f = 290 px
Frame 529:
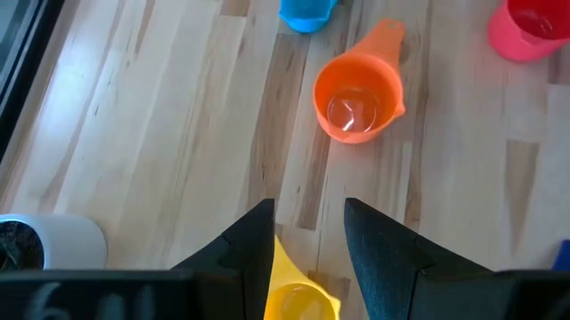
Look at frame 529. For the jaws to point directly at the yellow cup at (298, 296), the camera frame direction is down.
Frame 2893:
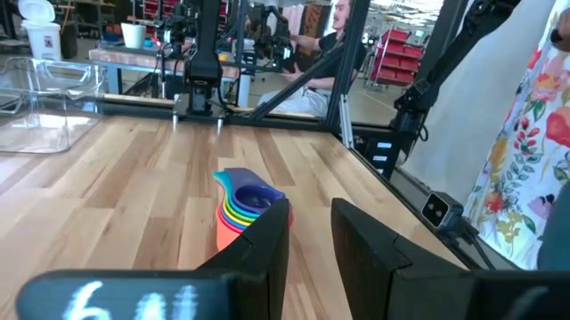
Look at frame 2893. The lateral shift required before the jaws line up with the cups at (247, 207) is 51 millimetres to the left.
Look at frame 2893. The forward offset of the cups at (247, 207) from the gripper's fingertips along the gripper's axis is 167 millimetres.
